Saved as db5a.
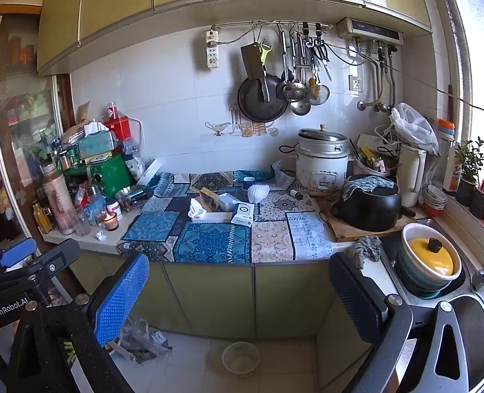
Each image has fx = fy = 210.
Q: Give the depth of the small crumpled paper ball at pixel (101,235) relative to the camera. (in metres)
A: In camera coordinates, the small crumpled paper ball at pixel (101,235) has a depth of 0.663 m.
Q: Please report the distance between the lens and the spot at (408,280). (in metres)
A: From the lens, the spot at (408,280) is about 0.427 m away.
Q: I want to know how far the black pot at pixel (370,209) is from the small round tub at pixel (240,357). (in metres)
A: The 3D distance between the black pot at pixel (370,209) and the small round tub at pixel (240,357) comes to 0.884 m.
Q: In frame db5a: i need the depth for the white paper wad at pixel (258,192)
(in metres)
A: The depth at the white paper wad at pixel (258,192) is 0.826 m.
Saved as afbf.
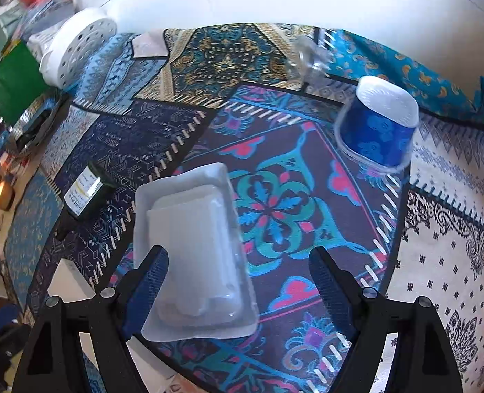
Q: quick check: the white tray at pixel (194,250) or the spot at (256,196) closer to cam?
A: Weighing the white tray at pixel (194,250) against the spot at (256,196) for camera distance, the nearer is the white tray at pixel (194,250).
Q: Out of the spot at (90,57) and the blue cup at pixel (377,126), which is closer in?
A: When the spot at (90,57) and the blue cup at pixel (377,126) are compared by distance to the camera, the closer is the blue cup at pixel (377,126).
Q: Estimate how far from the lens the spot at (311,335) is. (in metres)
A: The picture puts the spot at (311,335) at a depth of 0.111 m.
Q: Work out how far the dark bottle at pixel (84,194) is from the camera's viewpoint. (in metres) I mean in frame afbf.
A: From the lens, the dark bottle at pixel (84,194) is about 0.150 m away.
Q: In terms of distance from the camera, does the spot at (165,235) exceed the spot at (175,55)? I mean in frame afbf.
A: No
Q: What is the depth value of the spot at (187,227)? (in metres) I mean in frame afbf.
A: As far as I can tell, the spot at (187,227) is 0.124 m from the camera.
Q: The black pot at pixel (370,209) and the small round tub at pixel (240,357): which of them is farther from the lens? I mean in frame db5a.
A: Of the black pot at pixel (370,209) and the small round tub at pixel (240,357), the more distant from the viewpoint is the small round tub.
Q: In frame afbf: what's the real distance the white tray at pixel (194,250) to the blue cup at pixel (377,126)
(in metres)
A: The segment joining the white tray at pixel (194,250) and the blue cup at pixel (377,126) has a length of 0.144 m.
